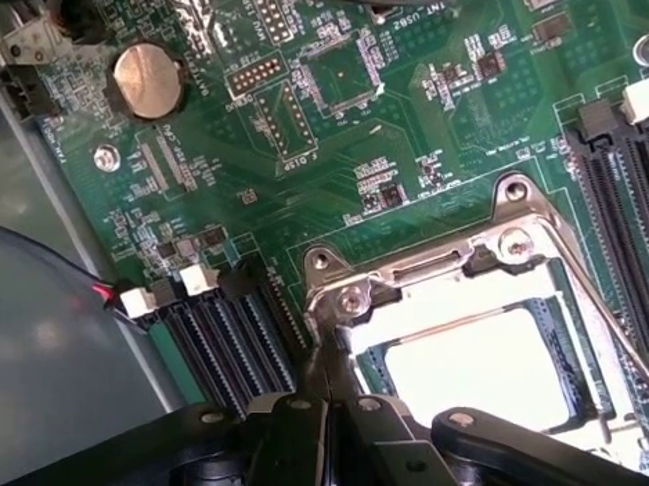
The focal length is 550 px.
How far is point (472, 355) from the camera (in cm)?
15.1
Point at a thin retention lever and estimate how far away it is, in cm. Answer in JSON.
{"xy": [640, 366], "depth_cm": 14.4}
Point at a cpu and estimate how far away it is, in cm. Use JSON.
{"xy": [479, 369], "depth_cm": 15.2}
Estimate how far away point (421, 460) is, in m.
0.087
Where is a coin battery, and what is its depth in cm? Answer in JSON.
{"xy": [144, 81], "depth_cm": 15.0}
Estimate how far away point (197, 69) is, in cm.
15.2
